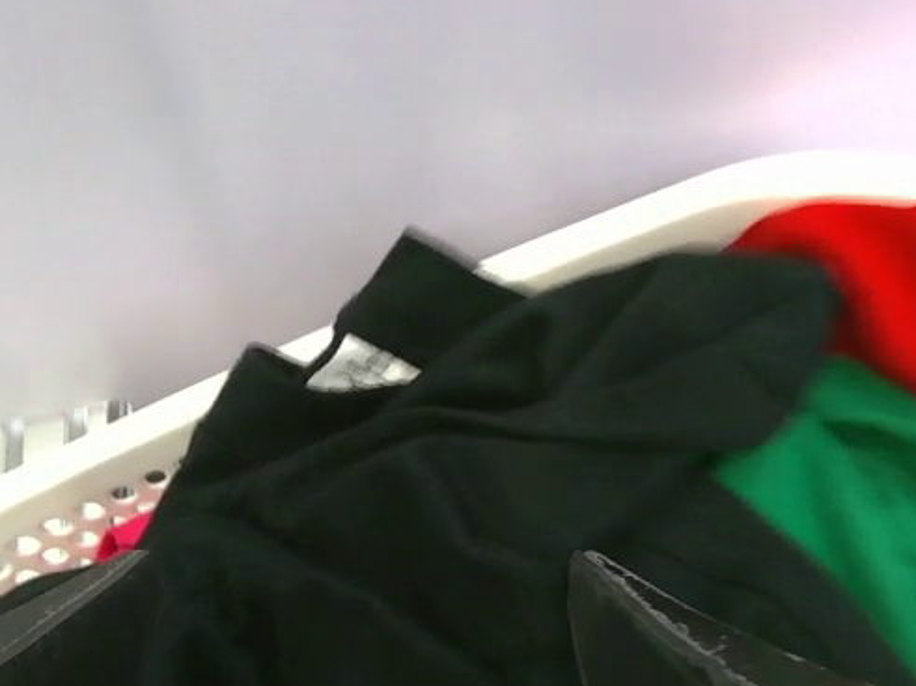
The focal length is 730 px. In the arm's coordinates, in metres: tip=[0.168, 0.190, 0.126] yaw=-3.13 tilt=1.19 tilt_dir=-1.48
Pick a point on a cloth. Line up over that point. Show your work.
Cloth: pixel (870, 478)
Where the gripper would land: (382, 589)
Gap right in the image ≈ 0.117 m
Gap up in the image ≈ 0.026 m
Image right, in the arm's axes = (cos(yaw), sin(yaw)) = (cos(-3.13), sin(-3.13)) = (-1.000, -0.012)
Image up, in the arm's axes = (-sin(yaw), cos(yaw)) = (0.012, -1.000)
Move = gap right × image right + gap up × image up = 0.117 × (-1.000, -0.012) + 0.026 × (0.012, -1.000) = (-0.117, -0.027) m
Target = tip + move = (0.168, 0.190) + (-0.117, -0.027) = (0.051, 0.163) m
Distance to move = √((-0.117)² + (-0.027)²) = 0.120 m
Lined up already (within 0.02 m)? 0.120 ≥ 0.02, so no
